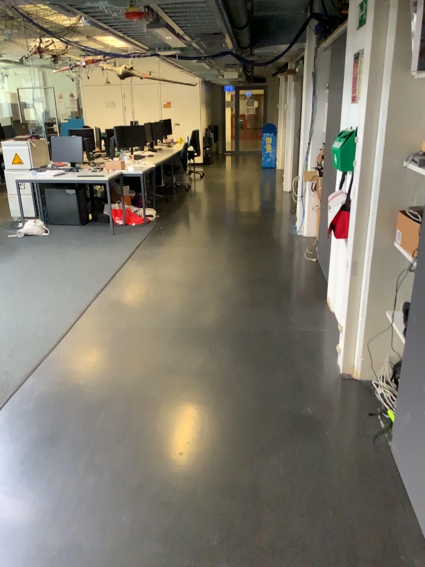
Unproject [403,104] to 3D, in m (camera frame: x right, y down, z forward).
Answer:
(0.90, -0.82, 2.22)

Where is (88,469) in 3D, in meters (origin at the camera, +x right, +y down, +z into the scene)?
(-0.56, 0.87, 2.13)

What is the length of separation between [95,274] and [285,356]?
228 cm

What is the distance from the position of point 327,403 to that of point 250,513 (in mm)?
889

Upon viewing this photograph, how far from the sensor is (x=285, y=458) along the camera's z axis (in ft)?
7.15

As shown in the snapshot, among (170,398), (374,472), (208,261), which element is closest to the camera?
(374,472)

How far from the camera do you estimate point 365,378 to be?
2.77 m

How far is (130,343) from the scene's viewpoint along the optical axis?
10.8 ft

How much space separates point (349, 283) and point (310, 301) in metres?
1.31

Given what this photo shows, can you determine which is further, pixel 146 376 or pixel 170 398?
pixel 146 376

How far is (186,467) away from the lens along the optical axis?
2133 mm

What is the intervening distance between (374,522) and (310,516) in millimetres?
247

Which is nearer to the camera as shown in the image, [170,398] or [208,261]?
[170,398]

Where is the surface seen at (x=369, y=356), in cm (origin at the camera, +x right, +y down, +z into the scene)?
(92, 46, 273)

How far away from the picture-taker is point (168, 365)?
299 cm

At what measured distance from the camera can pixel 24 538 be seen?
5.86ft

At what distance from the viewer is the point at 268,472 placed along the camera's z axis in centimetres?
210

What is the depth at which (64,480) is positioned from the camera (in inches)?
81.3

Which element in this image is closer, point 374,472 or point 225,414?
point 374,472

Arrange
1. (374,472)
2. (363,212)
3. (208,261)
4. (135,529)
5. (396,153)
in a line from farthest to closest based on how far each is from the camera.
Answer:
(208,261), (363,212), (396,153), (374,472), (135,529)

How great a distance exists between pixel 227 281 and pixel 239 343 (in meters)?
1.20

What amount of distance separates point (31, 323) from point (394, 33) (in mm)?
3024

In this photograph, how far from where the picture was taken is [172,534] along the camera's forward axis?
1.80 meters
